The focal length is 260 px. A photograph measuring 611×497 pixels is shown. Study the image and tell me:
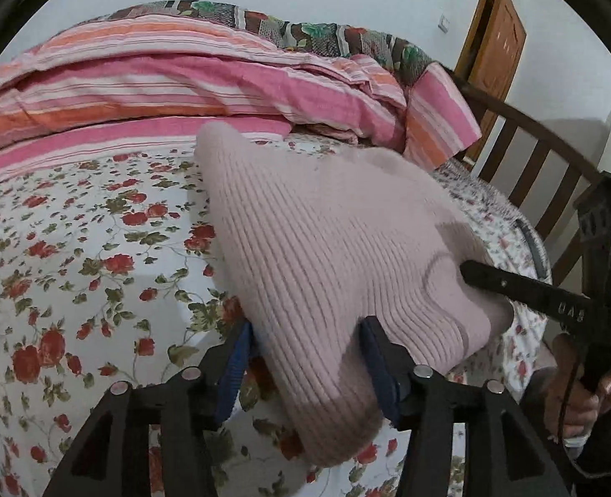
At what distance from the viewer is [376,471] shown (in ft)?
0.29

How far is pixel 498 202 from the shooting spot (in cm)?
49.7

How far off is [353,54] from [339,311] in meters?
0.65

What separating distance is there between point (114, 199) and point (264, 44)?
1.436 ft

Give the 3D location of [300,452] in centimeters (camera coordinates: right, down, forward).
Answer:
(-0.2, 8.8, 8.5)

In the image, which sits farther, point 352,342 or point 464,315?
point 464,315

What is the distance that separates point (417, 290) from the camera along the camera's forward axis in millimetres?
141

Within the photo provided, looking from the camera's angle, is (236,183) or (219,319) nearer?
(219,319)

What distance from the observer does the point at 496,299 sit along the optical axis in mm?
149

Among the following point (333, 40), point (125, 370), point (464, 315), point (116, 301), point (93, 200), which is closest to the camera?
point (125, 370)

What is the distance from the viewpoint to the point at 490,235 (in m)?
0.33

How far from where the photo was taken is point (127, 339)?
0.313ft

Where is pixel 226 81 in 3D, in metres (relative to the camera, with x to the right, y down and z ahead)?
(-0.128, -0.273, 0.338)

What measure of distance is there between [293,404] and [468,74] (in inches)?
67.36

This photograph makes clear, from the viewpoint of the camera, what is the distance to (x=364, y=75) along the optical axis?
1.493 ft

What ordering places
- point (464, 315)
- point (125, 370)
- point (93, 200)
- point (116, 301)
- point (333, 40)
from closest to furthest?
point (125, 370)
point (116, 301)
point (464, 315)
point (93, 200)
point (333, 40)

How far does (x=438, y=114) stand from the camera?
0.47 m

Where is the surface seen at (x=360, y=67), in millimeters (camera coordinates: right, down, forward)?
(127, -419, 475)

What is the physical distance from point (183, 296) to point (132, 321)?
33 millimetres

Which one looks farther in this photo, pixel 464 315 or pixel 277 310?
pixel 464 315

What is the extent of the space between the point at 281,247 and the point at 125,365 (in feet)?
0.31

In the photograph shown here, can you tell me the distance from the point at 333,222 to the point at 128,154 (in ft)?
0.99

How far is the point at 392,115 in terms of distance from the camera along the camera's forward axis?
0.55 m
